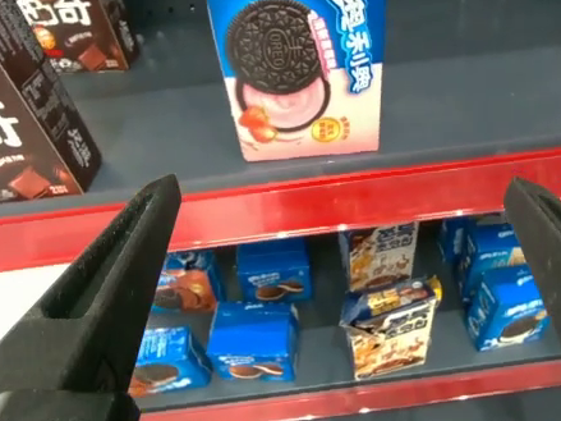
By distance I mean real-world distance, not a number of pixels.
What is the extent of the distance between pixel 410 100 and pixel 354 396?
41.8 centimetres

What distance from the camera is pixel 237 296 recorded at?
0.664 meters

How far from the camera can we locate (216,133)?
1.041ft

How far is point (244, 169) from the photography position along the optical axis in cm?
28.4

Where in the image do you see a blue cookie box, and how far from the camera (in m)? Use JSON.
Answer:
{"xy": [297, 62], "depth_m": 0.241}

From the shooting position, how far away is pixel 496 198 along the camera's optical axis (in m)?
0.278

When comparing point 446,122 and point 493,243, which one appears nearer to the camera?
point 446,122

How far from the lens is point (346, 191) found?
0.898 feet

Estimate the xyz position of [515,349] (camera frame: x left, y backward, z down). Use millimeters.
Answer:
(-322, -554, 191)

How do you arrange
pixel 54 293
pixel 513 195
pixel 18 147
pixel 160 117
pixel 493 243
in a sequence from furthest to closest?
pixel 493 243
pixel 160 117
pixel 18 147
pixel 513 195
pixel 54 293

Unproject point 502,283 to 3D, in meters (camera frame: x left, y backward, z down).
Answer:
(-0.266, -0.488, 0.087)

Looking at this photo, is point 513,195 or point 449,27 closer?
point 513,195

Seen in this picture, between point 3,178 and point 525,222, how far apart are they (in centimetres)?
29.3

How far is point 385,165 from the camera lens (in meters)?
0.273

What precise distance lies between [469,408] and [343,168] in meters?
0.772

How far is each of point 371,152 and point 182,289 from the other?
0.443 meters

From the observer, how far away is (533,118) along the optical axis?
0.280 meters

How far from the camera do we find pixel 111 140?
33.0 cm
